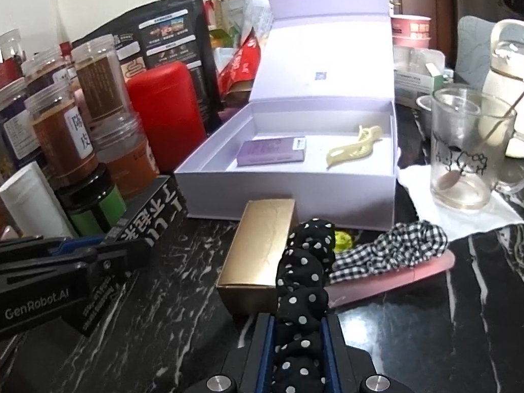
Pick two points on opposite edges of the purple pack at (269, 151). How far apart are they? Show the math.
Actual size ≈ 9.1 cm
Edges: (237, 154), (305, 148)
Size in the image = √((305 - 237)² + (154 - 148)²) = 68 px
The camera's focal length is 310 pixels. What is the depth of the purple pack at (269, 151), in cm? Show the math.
Depth = focal length · actual size / size in the image = 310 · 9.1 / 68 = 41.5 cm
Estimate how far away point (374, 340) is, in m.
0.203
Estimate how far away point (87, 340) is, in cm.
22.4
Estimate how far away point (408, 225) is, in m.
0.216
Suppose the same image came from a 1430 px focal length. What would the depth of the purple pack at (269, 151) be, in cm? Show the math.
Depth = focal length · actual size / size in the image = 1430 · 9.1 / 68 = 191.4 cm
